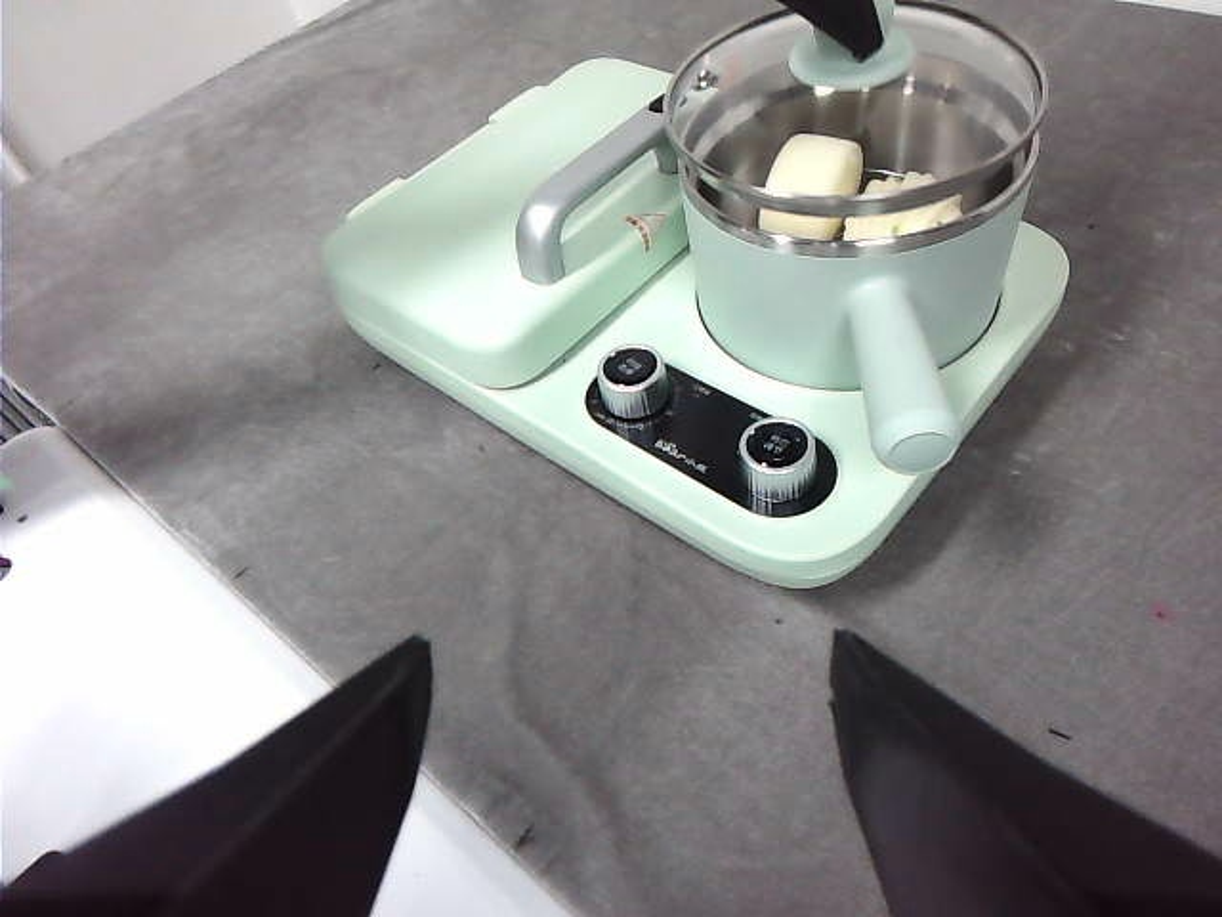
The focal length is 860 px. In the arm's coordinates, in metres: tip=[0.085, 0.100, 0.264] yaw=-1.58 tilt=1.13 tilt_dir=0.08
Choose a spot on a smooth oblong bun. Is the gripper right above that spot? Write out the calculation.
Smooth oblong bun: pixel (816, 163)
Going straight down, the gripper lands: below the image
Gap right in the image ≈ 0.067 m
Gap up in the image ≈ 0.300 m
Image right, in the arm's axes = (cos(yaw), sin(yaw)) = (cos(-1.58), sin(-1.58)) = (-0.009, -1.000)
Image up, in the arm's axes = (-sin(yaw), cos(yaw)) = (1.000, -0.009)
Move = gap right * image right + gap up * image up = 0.067 * (-0.009, -1.000) + 0.300 * (1.000, -0.009) = (0.299, -0.070) m
Target = tip + move = (0.085, 0.100) + (0.299, -0.070) = (0.384, 0.030) m
Length of the move = sqrt(0.299^2 + (-0.070)^2) = 0.307 m
Lined up (within 0.02 m)? 0.307 >= 0.02, so no
